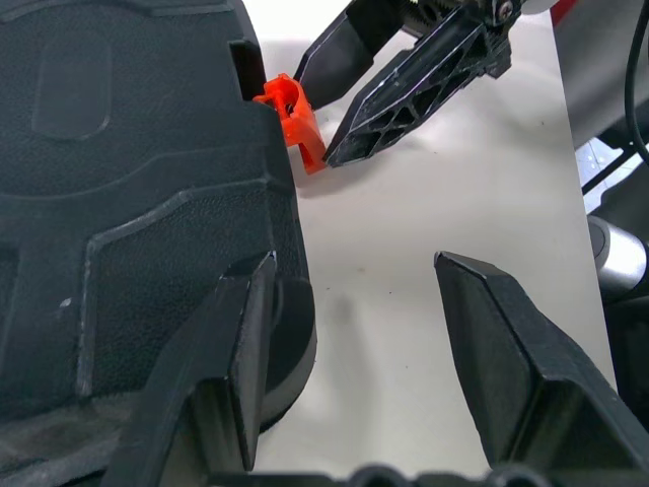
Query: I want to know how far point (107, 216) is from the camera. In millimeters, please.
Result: The depth is 109 millimeters.
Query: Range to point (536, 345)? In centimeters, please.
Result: Point (536, 345) sits about 6.5 centimeters away.
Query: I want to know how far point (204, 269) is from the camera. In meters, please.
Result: 0.111 meters from the camera.
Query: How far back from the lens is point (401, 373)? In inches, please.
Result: That's 5.9 inches.
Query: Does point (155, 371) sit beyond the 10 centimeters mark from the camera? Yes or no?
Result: No.
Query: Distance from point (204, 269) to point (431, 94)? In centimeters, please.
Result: Just about 11.5 centimeters.
